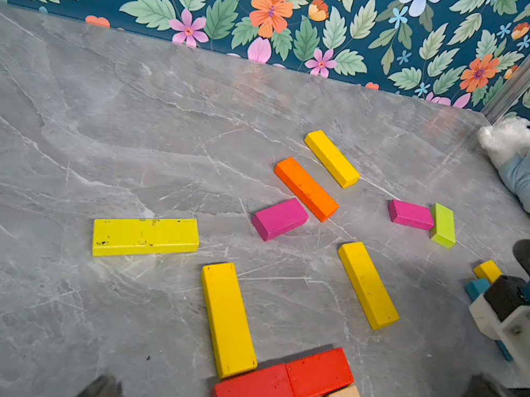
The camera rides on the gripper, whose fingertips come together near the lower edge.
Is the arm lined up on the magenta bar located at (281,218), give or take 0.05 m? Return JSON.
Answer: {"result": false}
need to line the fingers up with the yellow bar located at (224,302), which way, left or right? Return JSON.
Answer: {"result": "left"}
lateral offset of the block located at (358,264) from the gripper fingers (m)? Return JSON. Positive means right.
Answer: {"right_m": 0.063}
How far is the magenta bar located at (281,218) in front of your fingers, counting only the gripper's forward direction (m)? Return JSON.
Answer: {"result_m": 0.277}
